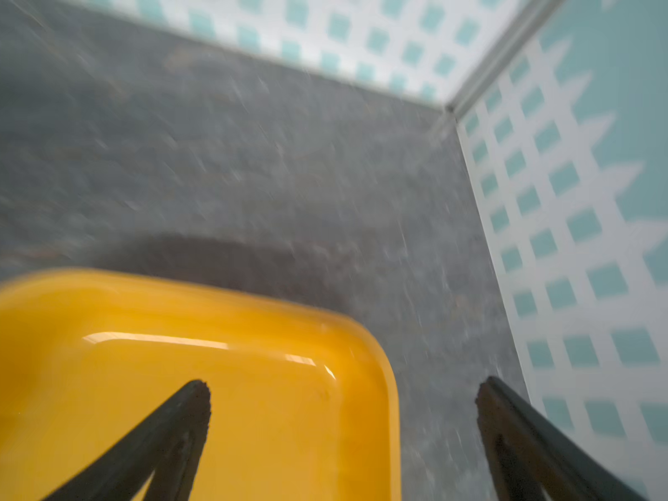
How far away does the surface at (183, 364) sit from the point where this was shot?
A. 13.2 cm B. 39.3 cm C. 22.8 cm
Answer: C.
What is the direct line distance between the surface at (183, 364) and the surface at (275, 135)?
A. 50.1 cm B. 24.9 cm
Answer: B.
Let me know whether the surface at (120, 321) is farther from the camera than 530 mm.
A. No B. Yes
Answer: A.
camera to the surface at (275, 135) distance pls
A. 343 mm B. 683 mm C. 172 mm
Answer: A.
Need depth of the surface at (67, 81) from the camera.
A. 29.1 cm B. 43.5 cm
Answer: A.
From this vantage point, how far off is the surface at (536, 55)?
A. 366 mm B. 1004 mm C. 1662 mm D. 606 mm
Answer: A.
